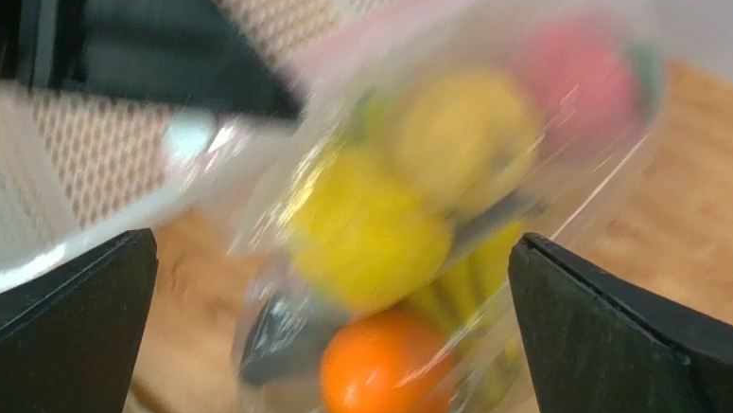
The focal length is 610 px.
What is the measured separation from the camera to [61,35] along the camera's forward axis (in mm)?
172

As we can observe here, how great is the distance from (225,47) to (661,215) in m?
0.35

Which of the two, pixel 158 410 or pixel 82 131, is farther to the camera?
pixel 82 131

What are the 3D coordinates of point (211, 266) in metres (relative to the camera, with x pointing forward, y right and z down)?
(0.436, -0.112, 0.043)

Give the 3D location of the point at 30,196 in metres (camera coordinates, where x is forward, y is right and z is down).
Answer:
(0.432, -0.247, -0.007)

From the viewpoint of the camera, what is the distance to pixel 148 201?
340 mm

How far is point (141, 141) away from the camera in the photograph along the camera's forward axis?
465mm

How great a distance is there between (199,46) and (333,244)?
10.6 cm

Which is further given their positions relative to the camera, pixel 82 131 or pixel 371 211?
pixel 82 131

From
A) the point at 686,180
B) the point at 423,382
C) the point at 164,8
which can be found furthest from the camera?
the point at 686,180

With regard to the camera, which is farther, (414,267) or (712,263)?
(712,263)

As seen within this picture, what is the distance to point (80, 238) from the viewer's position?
13.22 inches

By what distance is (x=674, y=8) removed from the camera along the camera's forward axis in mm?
431

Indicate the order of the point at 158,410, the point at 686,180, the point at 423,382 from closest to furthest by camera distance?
the point at 423,382 < the point at 158,410 < the point at 686,180

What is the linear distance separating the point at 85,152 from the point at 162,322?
0.495ft

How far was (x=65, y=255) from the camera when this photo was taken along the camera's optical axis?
0.33 m

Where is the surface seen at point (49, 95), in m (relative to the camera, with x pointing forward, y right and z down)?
(0.175, -0.095, -0.033)

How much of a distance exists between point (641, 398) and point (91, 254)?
0.11 metres

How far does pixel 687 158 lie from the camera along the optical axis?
444 millimetres

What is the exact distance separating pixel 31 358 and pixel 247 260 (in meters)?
0.35

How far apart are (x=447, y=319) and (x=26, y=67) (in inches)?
9.48

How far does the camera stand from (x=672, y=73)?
0.47 m

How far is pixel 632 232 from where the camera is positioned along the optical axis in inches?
16.87
